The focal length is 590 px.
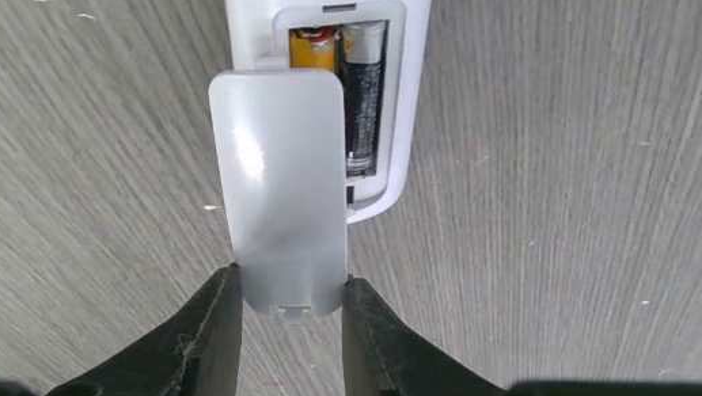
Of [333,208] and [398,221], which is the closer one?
[333,208]

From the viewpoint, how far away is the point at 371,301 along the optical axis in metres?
0.118

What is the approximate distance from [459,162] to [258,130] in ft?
0.297

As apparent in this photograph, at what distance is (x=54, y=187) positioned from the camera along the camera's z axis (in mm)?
164

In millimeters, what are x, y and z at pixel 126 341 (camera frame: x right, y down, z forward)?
(-90, 57, 226)

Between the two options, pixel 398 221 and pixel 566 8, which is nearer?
pixel 566 8

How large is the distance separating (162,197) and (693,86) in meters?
0.164

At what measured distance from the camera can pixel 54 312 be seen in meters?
0.205

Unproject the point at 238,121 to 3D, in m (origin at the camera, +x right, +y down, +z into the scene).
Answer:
(-0.022, -0.015, 0.113)

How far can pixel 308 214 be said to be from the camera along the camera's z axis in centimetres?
12.8

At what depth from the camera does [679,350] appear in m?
0.333

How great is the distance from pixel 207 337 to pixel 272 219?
0.037 m

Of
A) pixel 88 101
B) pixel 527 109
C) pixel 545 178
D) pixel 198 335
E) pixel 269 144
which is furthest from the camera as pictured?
pixel 545 178

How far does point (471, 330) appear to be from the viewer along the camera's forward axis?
0.271 meters

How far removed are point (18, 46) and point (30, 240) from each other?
70 mm

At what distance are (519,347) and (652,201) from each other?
0.104 m

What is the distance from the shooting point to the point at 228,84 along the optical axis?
4.28 inches

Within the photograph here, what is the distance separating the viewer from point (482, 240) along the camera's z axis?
0.222 meters

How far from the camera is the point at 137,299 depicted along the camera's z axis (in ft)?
0.683

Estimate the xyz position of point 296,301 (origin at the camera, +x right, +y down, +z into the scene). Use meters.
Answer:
(-0.013, 0.025, 0.138)

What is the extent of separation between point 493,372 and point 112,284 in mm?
202

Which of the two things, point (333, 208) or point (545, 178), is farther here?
point (545, 178)

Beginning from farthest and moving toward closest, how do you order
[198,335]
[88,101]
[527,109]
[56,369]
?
[56,369], [527,109], [88,101], [198,335]
